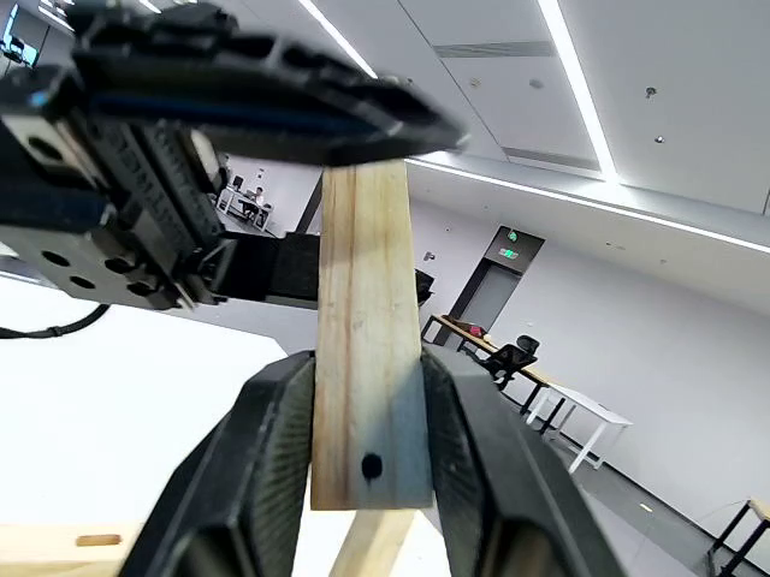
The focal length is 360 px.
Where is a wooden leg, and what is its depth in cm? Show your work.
Location: (378, 555)
Endpoints: (347, 533), (397, 554)
Size in the image = √((397 − 347)² + (554 − 533)²) = 54 px
Physical size ≈ 2.7 cm
Depth = focal length × physical size ÷ size in the image = 360 × 2.7 ÷ 54 = 18.0 cm
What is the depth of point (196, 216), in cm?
13.8
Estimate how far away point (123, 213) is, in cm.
10.6
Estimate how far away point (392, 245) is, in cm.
10.9
